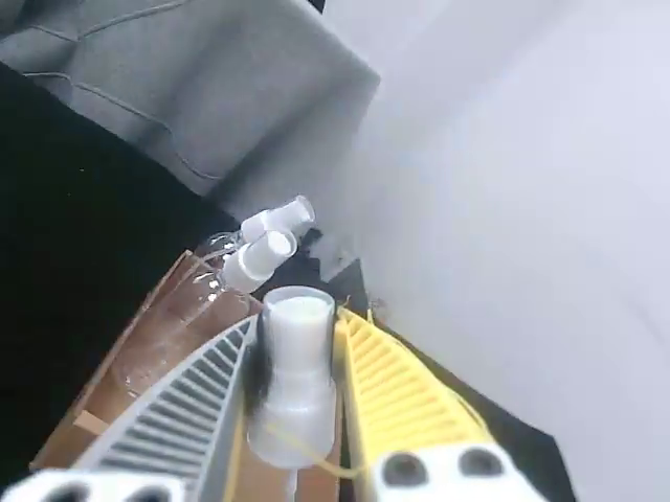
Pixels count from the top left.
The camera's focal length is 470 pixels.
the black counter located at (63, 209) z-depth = 38 centimetres
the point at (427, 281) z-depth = 124 centimetres
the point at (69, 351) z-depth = 30 centimetres
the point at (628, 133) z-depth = 94 centimetres
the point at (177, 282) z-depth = 34 centimetres
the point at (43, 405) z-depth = 26 centimetres
